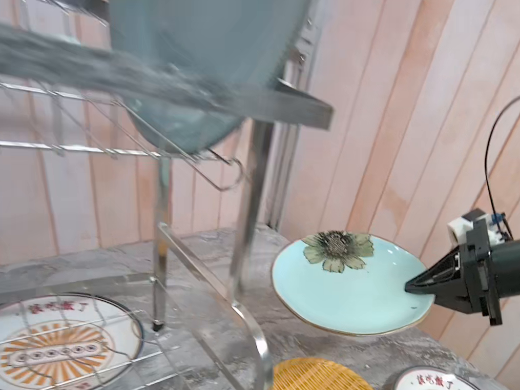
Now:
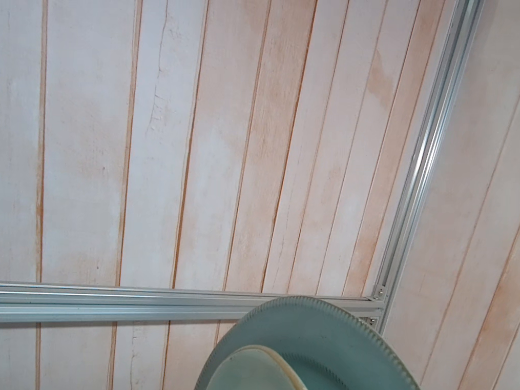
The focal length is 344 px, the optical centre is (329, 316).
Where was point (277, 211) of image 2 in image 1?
out of view
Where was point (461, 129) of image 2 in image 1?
out of view
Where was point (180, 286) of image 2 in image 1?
out of view
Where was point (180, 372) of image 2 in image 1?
hidden
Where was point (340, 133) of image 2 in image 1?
out of view
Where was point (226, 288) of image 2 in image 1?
out of view
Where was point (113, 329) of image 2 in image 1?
out of view
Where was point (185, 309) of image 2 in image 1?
out of view
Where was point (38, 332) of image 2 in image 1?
out of view
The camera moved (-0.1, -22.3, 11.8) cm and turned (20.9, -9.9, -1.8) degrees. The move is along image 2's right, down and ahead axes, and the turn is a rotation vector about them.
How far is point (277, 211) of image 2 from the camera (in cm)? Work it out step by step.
Same point in image 1: out of view, so can't triangulate
Estimated depth ≈ 53.6 cm
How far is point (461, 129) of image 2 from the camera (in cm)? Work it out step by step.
Same point in image 1: out of view, so can't triangulate
Estimated depth ≈ 64.4 cm
